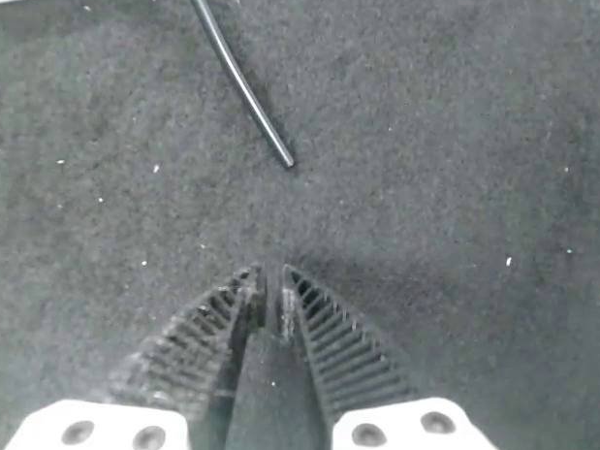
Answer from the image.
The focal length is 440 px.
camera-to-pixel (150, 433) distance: 2.9 inches
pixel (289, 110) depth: 5.4 inches
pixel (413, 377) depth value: 3.5 inches
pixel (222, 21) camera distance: 5.4 inches
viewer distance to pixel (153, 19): 5.4 inches
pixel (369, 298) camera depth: 5.4 inches
